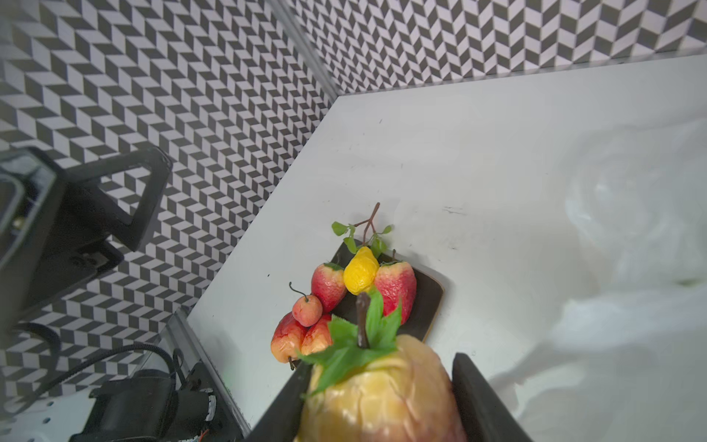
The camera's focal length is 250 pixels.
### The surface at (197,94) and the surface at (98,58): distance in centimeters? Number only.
15.6

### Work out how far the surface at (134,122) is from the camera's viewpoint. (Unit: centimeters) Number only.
49.6

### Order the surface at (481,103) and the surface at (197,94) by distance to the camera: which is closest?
surface at (481,103)

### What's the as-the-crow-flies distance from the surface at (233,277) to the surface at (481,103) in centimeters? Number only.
58.2

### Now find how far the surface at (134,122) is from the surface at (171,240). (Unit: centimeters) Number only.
24.4

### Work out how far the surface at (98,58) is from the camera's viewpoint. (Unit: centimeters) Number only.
44.2

